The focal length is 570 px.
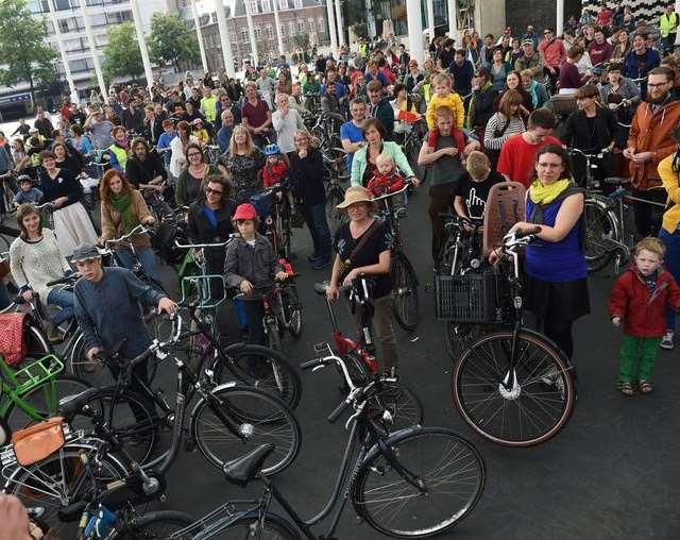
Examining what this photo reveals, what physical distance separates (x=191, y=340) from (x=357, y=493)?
6.21 feet

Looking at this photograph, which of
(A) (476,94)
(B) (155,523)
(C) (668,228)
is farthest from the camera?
(A) (476,94)

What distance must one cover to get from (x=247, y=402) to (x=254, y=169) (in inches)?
152

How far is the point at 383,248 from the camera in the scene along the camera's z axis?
170 inches

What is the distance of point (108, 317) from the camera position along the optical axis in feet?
14.0

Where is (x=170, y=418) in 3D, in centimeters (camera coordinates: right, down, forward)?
(-127, 111, 429)

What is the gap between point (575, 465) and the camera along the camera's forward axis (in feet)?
12.3

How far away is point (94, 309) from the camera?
4.26 m

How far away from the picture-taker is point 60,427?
3127 millimetres

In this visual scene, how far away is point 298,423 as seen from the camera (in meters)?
4.05

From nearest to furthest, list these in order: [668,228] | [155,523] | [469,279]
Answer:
1. [155,523]
2. [469,279]
3. [668,228]

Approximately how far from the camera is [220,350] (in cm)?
435

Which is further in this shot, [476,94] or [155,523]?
[476,94]

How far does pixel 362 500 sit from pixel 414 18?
15714 mm

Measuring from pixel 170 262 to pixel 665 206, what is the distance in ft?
16.8

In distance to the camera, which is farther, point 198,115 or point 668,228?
point 198,115

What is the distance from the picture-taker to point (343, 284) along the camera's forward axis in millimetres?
4230

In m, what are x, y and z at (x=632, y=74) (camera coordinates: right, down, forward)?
(5.36, -3.57, 10.48)

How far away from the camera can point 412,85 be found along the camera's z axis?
14758mm

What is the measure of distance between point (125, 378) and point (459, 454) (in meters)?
2.30

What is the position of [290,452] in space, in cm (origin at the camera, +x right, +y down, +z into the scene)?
(-35, 130, 409)

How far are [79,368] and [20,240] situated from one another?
1.45 m

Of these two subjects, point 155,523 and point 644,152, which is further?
point 644,152
